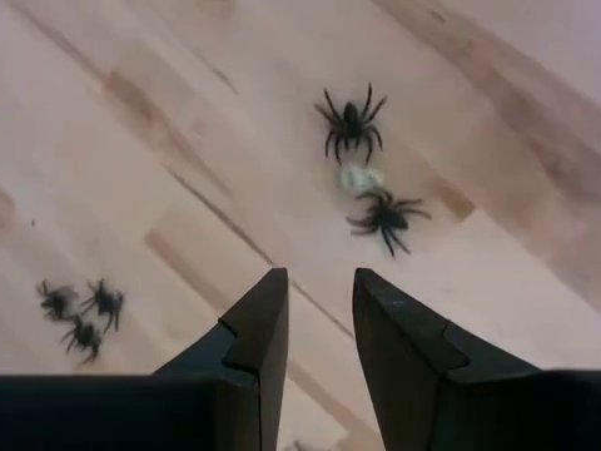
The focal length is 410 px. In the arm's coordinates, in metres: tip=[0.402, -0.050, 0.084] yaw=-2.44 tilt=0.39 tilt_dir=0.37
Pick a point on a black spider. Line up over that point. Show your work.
Black spider: pixel (108, 298)
Where the gripper would land: (379, 224)
Gap right in the picture ≈ -0.157 m
Gap up in the picture ≈ -0.059 m
Picture right, in the arm's axes = (cos(yaw), sin(yaw)) = (cos(-2.44), sin(-2.44)) = (-0.764, -0.645)
Picture up, in the arm's axes = (-sin(yaw), cos(yaw)) = (0.645, -0.764)
Move = gap right * picture right + gap up * picture up = -0.157 * (-0.764, -0.645) + (-0.059) * (0.645, -0.764) = (0.082, 0.146) m
Target = tip + move = (0.402, -0.050) + (0.082, 0.146) = (0.484, 0.096) m
Length of the move = sqrt(0.082^2 + 0.146^2) = 0.167 m
Lined up already (within 0.02 m)? 0.167 >= 0.02, so no
